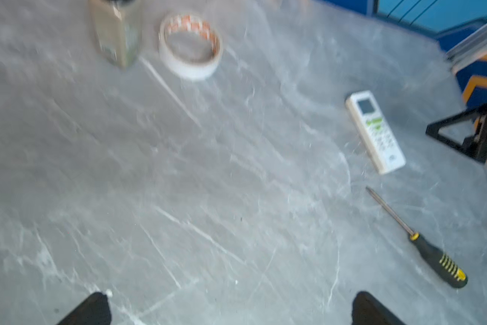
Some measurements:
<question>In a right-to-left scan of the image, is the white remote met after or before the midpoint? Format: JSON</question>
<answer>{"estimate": "before"}</answer>
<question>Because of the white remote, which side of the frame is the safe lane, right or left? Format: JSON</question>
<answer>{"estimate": "left"}</answer>
